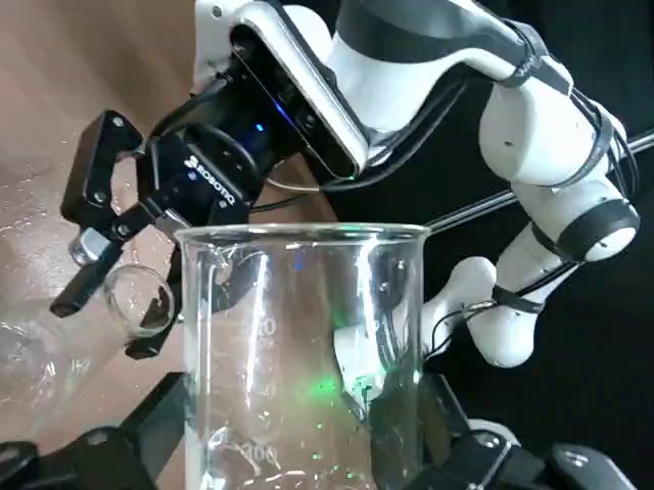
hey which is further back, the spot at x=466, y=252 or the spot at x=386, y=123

the spot at x=466, y=252

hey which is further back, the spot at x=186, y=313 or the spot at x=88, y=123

the spot at x=88, y=123

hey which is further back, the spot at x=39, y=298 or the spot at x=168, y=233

the spot at x=39, y=298

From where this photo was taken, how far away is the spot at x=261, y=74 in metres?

0.24 m

